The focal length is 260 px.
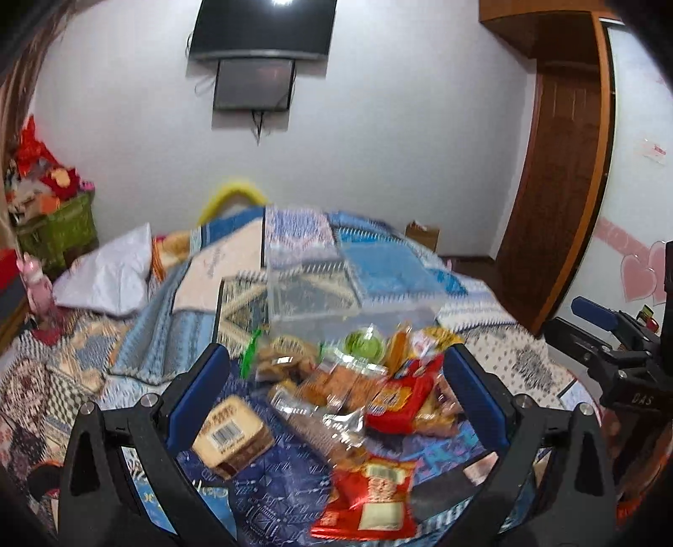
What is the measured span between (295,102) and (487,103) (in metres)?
1.383

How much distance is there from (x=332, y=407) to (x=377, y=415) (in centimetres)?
4.9

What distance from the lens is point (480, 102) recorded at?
1.351m

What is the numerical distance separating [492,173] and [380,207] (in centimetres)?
102.2

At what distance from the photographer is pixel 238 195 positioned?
1.313 m

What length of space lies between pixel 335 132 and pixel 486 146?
1.181 m

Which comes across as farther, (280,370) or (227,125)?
(227,125)

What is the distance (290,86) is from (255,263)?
1056 millimetres

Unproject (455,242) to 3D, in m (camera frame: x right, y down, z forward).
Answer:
(0.964, -0.241, 1.950)

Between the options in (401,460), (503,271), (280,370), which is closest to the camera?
(401,460)

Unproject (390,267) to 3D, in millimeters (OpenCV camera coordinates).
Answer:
(109, -8, 529)

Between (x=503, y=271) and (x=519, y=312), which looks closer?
(x=519, y=312)

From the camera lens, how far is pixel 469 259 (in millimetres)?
2089

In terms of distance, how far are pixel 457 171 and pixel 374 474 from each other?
188.4cm

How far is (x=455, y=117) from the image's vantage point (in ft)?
4.549

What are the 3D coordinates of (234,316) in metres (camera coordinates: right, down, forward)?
(-0.170, 0.074, 0.399)

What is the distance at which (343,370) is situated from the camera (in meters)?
0.250

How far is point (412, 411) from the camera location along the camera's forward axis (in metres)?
0.211

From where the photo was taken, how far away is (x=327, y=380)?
9.24 inches

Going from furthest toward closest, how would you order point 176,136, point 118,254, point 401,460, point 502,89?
point 502,89 > point 176,136 > point 118,254 > point 401,460

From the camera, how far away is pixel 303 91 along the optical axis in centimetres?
112.6

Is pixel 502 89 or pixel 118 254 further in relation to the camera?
pixel 502 89

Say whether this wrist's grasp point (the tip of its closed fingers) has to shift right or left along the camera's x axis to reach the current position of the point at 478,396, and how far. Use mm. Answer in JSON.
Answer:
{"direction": "right", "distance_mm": 51}

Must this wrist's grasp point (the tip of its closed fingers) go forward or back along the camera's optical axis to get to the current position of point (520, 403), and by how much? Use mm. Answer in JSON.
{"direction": "back", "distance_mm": 69}

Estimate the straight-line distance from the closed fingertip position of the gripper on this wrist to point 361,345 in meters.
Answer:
0.180

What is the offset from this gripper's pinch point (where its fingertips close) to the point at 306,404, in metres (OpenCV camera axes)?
(-0.029, 0.092, 0.091)

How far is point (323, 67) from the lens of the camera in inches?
42.16
